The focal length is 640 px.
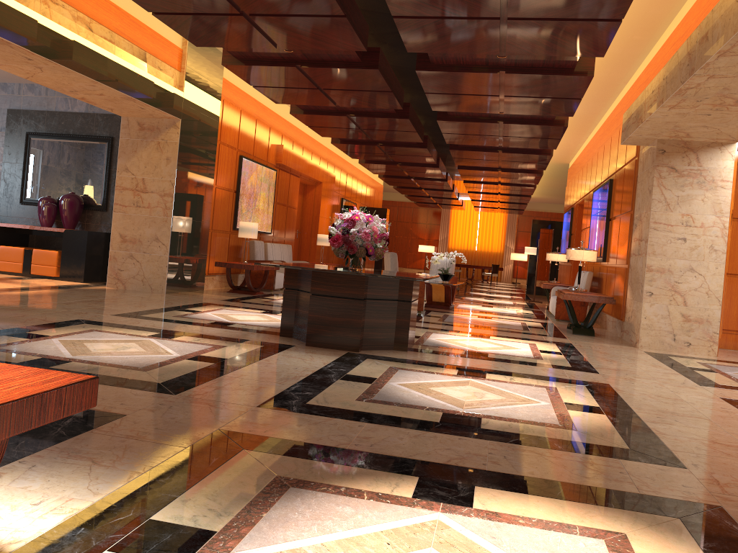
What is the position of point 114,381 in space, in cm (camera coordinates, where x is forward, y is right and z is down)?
(394, -157, 81)

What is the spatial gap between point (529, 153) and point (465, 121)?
10.2ft

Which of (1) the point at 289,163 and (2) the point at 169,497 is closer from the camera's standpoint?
(2) the point at 169,497

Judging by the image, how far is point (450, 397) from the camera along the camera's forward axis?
437 cm

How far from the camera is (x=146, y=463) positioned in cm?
261

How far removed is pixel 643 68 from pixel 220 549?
9.65 meters

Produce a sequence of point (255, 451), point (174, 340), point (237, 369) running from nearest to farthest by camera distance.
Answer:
point (255, 451)
point (237, 369)
point (174, 340)

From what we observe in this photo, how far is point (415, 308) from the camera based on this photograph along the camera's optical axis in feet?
21.6

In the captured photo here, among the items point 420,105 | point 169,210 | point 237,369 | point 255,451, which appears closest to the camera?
point 255,451

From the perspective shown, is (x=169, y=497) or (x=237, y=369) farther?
(x=237, y=369)

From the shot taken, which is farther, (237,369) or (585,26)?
(585,26)

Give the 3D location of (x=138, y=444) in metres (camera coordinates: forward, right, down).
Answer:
(2.83, -1.02, 0.86)

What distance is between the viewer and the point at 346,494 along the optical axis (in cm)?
247

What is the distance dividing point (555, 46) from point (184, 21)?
4029 millimetres

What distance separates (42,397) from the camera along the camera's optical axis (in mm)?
1538

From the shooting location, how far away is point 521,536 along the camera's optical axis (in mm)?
2230

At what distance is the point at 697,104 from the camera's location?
257 inches

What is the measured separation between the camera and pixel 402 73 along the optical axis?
1136cm

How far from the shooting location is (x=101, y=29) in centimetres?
802

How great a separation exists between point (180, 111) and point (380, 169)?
28.7ft

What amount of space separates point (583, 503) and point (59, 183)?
36.9 ft

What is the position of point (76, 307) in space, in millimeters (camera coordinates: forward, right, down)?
(7329, -3354, 653)

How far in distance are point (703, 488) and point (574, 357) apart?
4037mm
